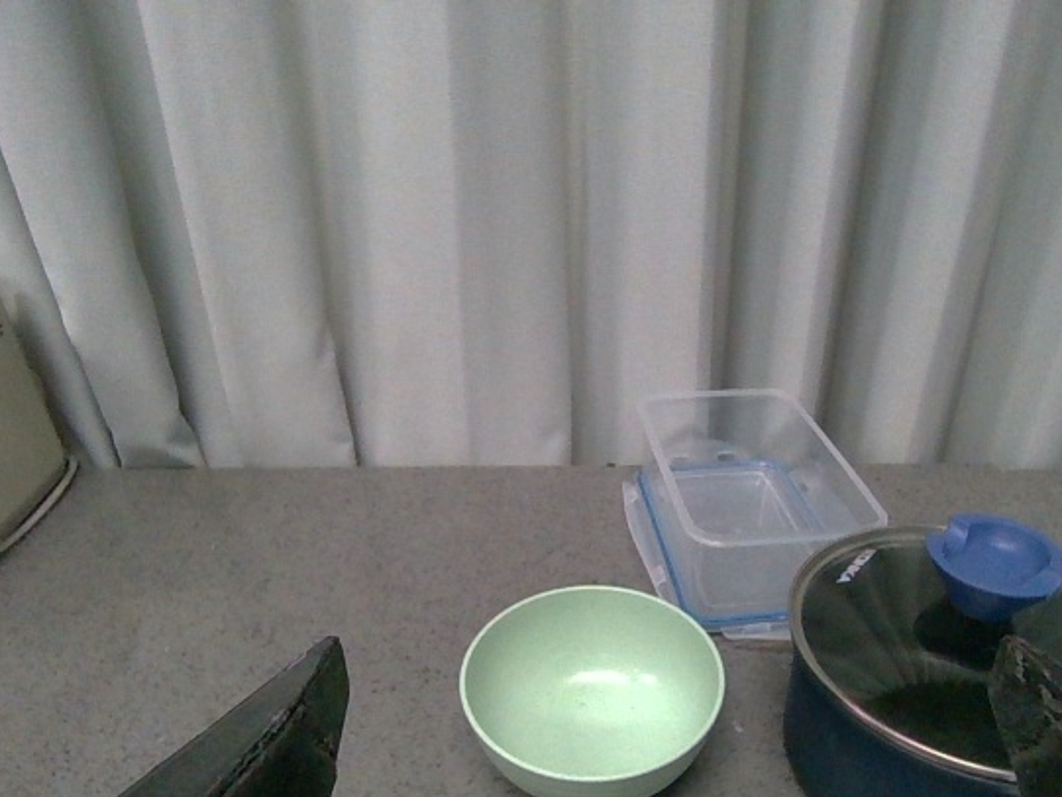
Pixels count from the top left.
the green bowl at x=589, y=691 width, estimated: 0.13 metres
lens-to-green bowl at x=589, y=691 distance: 0.45 metres
